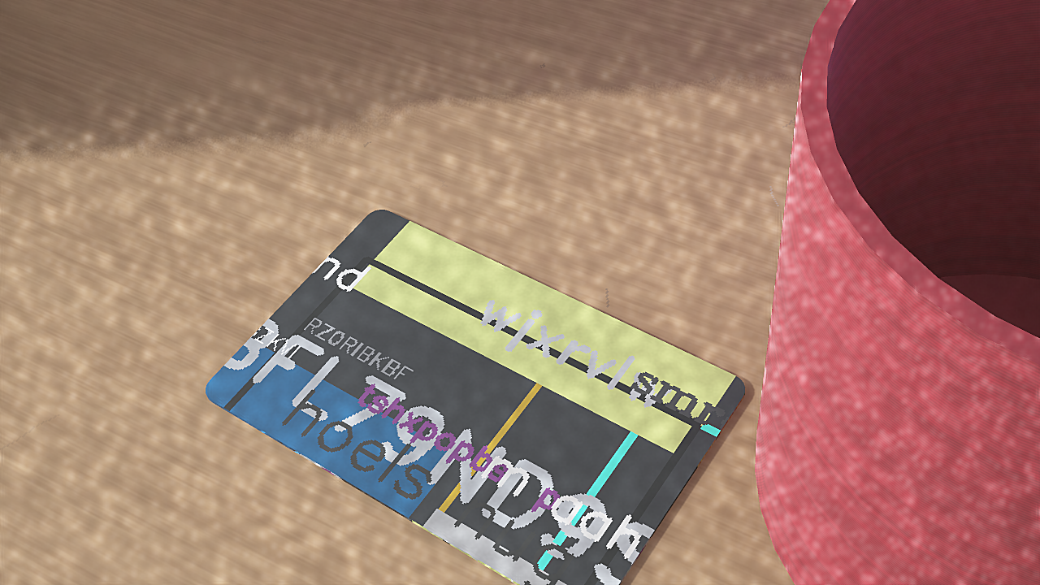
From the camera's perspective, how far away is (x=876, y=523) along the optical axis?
0.164m

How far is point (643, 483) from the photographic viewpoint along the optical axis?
21.2 centimetres

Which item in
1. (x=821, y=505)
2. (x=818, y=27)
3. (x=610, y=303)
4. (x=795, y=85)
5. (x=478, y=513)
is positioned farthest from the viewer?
(x=795, y=85)

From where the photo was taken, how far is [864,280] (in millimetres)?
137

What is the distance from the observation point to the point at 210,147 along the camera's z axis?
0.273 metres

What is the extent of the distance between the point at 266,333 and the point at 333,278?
0.68 inches

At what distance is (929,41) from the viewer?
0.181m

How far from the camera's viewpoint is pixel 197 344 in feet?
0.786

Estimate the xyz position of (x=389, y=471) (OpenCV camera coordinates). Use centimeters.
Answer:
(-2.3, 3.1, 21.7)

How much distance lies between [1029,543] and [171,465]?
144 mm

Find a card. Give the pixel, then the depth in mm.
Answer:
(480, 404), 225 mm

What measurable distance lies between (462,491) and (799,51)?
0.425 ft

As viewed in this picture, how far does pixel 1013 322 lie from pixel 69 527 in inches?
6.70

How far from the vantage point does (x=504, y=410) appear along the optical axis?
22.3 cm

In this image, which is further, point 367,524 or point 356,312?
point 356,312

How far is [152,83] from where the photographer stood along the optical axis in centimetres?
28.8

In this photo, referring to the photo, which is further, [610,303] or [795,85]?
[795,85]

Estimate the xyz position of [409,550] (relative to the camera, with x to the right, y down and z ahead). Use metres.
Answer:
(-0.018, 0.043, 0.209)
